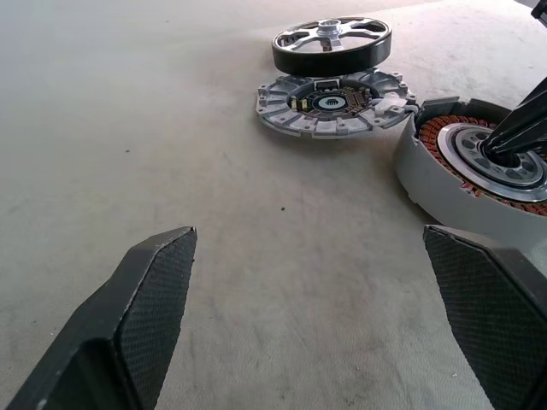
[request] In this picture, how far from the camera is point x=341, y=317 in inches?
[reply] 3.9 inches
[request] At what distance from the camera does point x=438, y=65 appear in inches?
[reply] 8.5 inches
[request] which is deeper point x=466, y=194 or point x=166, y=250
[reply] point x=466, y=194
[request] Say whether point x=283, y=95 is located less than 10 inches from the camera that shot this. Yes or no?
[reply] yes
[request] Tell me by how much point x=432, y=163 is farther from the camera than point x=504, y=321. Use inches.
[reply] 2.1 inches
